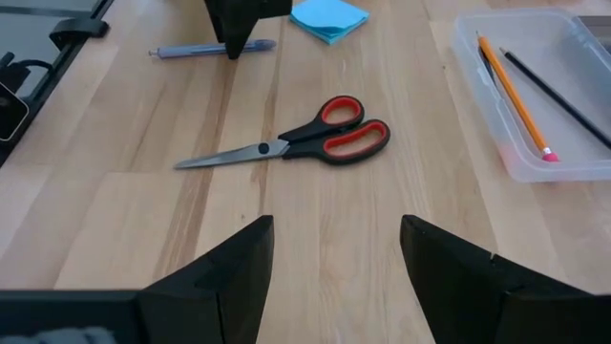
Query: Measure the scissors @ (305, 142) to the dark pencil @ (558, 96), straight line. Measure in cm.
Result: 27 cm
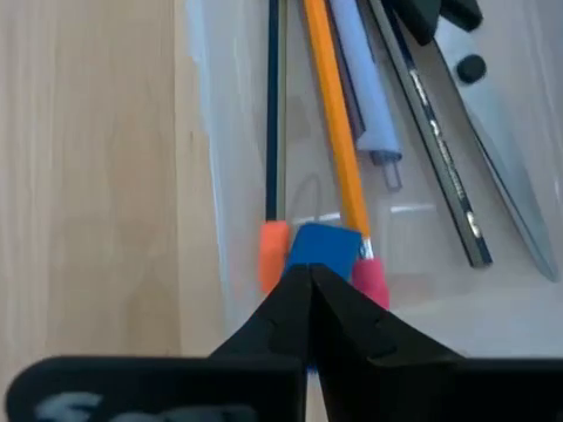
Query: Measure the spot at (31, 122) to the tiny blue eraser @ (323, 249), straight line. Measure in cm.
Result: 12 cm
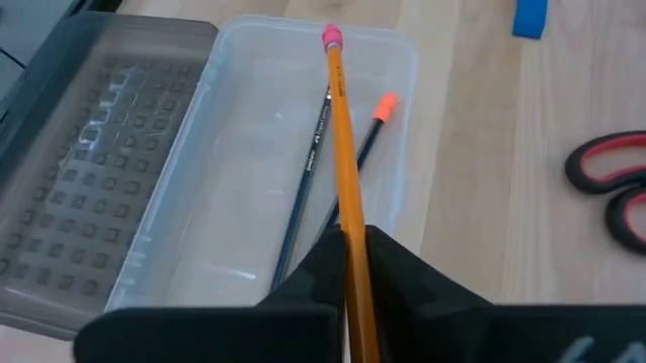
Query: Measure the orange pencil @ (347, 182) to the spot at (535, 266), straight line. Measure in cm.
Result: 14 cm
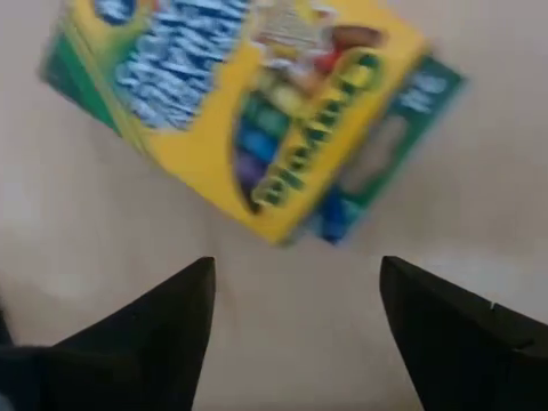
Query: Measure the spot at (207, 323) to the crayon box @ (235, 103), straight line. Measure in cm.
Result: 6 cm
